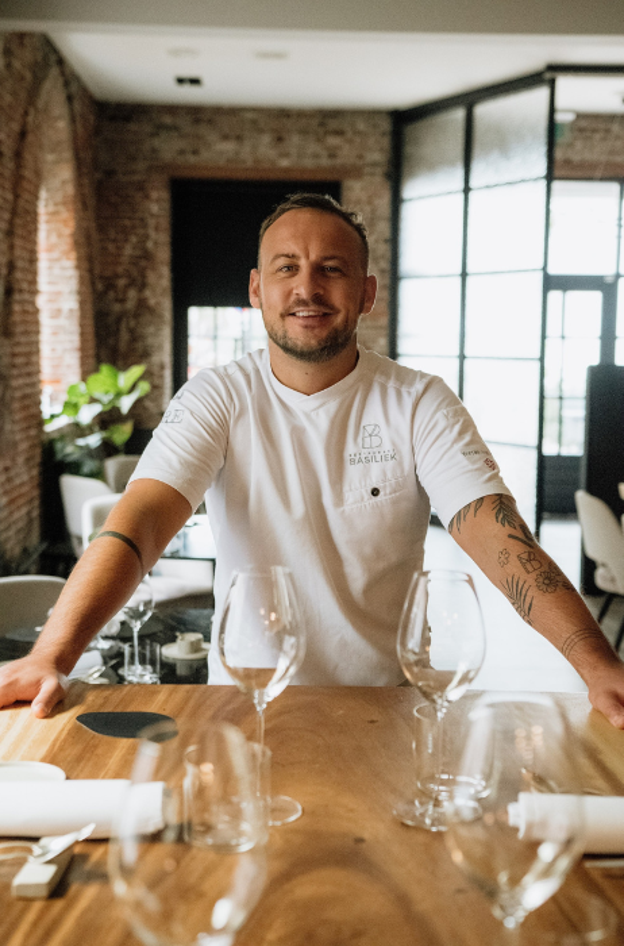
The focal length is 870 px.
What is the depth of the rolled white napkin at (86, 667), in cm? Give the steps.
Edge pixels: (99, 651), (80, 680)
Real span ~ 7.6 cm
Span in the image = sqrt((99 - 80)**2 + (680 - 651)**2) = 35 px
Depth = focal length * real span / span in the image = 870 * 7.6 / 35 = 188.9 cm
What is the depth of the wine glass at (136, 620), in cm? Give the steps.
Edge pixels: (145, 578), (150, 683)
Real span ~ 25.7 cm
Span in the image = sqrt((150 - 145)**2 + (683 - 578)**2) = 105 px
Depth = focal length * real span / span in the image = 870 * 25.7 / 105 = 212.9 cm
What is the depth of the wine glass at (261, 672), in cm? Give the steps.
Edge pixels: (271, 566), (271, 825)
Real span ~ 26.3 cm
Span in the image = 825 - 566 = 259 px
Depth = focal length * real span / span in the image = 870 * 26.3 / 259 = 88.3 cm
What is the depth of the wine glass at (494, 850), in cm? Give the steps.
Edge pixels: (516, 694), (510, 928)
Real span ~ 15.3 cm
Span in the image = sqrt((516 - 510)**2 + (928 - 694)**2) = 234 px
Depth = focal length * real span / span in the image = 870 * 15.3 / 234 = 56.9 cm
